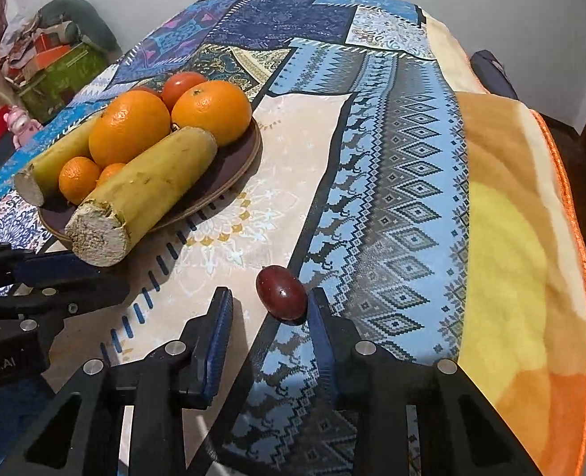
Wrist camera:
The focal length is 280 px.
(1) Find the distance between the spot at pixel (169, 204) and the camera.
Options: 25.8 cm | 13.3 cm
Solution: 13.3 cm
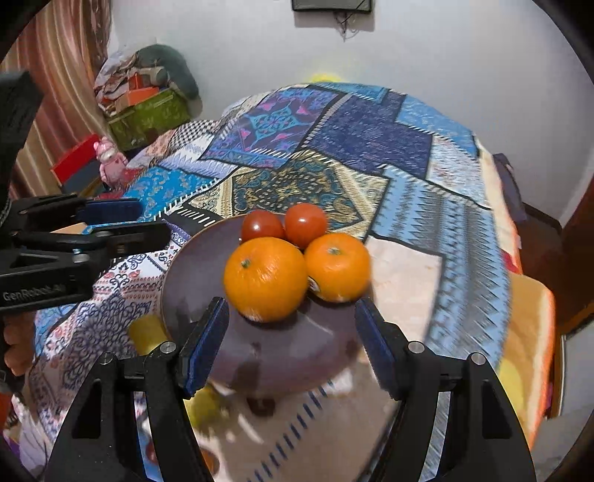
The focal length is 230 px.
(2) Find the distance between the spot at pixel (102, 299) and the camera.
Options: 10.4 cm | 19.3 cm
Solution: 19.3 cm
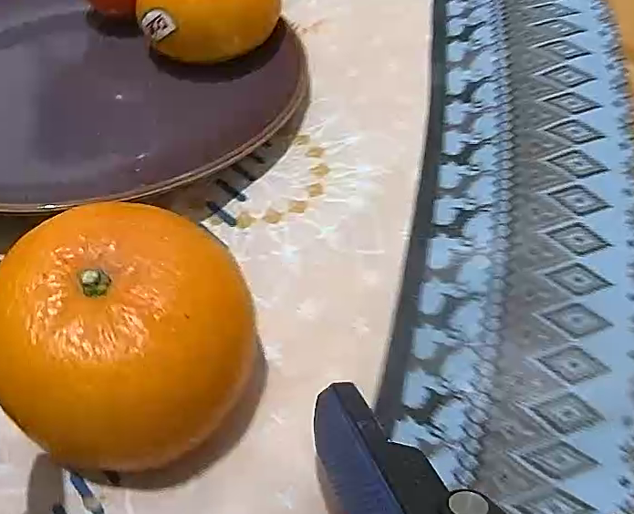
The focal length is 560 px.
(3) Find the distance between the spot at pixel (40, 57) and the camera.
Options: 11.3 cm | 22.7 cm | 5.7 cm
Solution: 22.7 cm
